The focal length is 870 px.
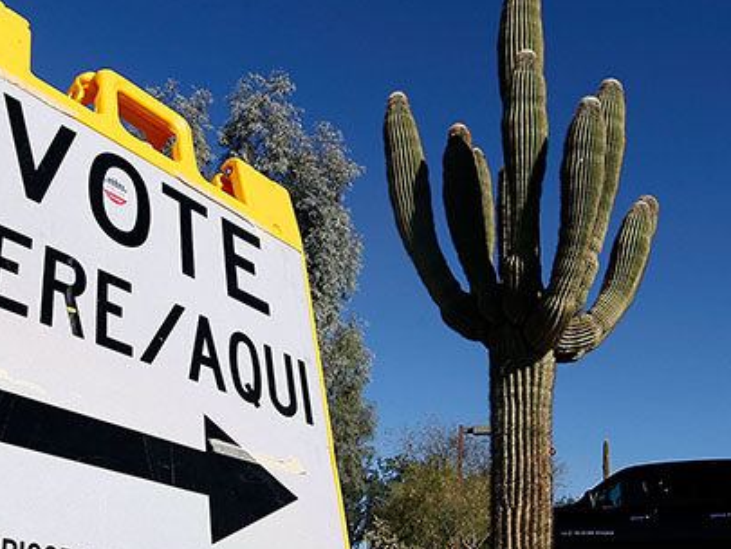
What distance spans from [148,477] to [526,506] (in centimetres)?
658

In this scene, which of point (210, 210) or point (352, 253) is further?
point (352, 253)

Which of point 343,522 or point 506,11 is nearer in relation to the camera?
point 343,522

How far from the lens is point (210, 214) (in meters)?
1.53

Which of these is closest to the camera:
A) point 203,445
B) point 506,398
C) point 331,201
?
point 203,445

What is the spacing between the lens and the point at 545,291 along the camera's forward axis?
7.35 meters

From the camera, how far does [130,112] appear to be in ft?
5.20

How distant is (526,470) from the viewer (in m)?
7.37

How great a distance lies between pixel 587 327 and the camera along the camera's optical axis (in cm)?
803

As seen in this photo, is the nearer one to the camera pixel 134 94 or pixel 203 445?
pixel 203 445

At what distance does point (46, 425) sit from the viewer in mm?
1067

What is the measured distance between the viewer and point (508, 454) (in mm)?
7453

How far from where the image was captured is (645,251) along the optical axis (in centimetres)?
869

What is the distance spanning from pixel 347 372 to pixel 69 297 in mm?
18197

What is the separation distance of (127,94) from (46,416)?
65 centimetres

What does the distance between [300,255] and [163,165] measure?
0.35 m

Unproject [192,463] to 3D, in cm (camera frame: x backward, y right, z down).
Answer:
(-123, -24, 27)

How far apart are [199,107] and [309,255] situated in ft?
13.4

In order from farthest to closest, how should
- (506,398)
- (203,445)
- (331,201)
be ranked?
(331,201) → (506,398) → (203,445)

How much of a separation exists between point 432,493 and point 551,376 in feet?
26.3

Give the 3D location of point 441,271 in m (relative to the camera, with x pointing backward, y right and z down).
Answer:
(-8.33, 0.73, -0.03)

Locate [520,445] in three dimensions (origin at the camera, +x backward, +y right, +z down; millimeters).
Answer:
(-7452, 1350, 1482)

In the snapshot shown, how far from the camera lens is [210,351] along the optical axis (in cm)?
137
